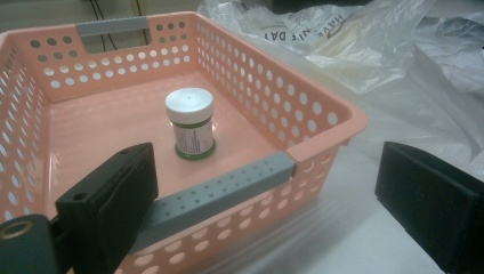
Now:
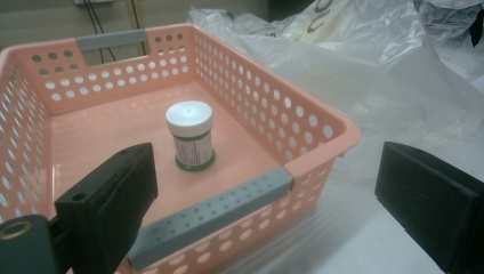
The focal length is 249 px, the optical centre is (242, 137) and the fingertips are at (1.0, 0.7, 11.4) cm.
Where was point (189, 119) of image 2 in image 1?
[189, 105]
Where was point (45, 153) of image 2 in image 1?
[42, 139]
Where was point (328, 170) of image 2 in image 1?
[331, 159]
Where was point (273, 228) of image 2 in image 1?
[273, 219]
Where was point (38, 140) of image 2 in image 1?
[35, 126]
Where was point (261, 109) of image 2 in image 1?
[264, 97]
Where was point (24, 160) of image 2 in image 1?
[20, 145]
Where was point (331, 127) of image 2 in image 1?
[336, 113]
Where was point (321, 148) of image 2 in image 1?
[325, 134]
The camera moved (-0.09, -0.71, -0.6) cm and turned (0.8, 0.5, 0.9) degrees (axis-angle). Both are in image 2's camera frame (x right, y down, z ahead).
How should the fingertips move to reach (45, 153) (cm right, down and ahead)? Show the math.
In image 1: (42, 139)
Lens distortion: small
Corrected for the turn = (42, 139) rotated by (-0.8, -0.5, -0.9) degrees = (38, 146)
Parallax in x = 38 - 45 = -7 px, too small to triangulate
Estimated depth ≈ 23.8 cm
Right of the camera ≈ -19.1 cm
Down from the camera ≈ 1.6 cm
From the fingertips = (right, down, depth) - fingertips = (-19.1, 1.6, 23.8) - (1.0, 0.7, 11.4) = (-20.1, 0.9, 12.4) cm
Between the fingers? no
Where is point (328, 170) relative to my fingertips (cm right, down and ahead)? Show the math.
In image 1: (331, 159)
Lens distortion: small
Corrected for the turn = (331, 159) rotated by (-0.8, -0.5, -0.9) degrees = (329, 161)
Parallax in y = 161 - 170 = -9 px, too small to triangulate
Estimated depth ≈ 17.5 cm
Right of the camera = (x - centre x) · depth / focal length = (328 - 242) · 17.5 / 249 = 6.0 cm
Down from the camera = (y - centre y) · depth / focal length = (170 - 137) · 17.5 / 249 = 2.3 cm
From the fingertips = (right, down, depth) - fingertips = (6.0, 2.3, 17.5) - (1.0, 0.7, 11.4) = (5.0, 1.6, 6.1) cm
Between the fingers? no
